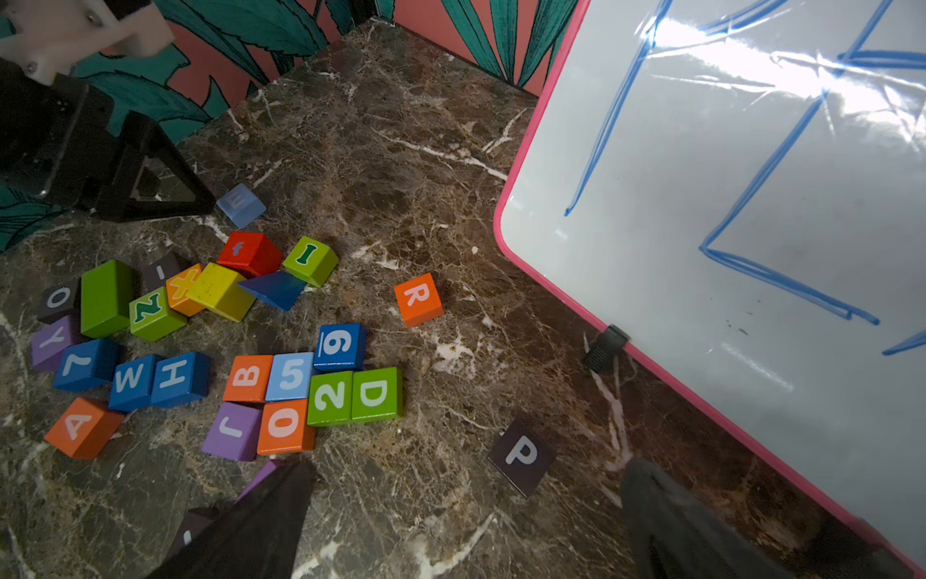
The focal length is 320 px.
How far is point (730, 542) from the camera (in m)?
0.064
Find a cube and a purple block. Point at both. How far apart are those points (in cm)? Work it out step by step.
Cube: pixel (310, 262), depth ≈ 25.7 cm
Purple block: pixel (236, 427), depth ≈ 21.2 cm
Difference in the image plane ≈ 10.9 cm
Depth difference = 25.7 − 21.2 = 4.5 cm
Straight-line distance = √(difference in the image plane² + depth difference²) = √(10.9² + 4.5²) = 11.8 cm
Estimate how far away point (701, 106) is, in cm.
14.8
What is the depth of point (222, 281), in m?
0.244
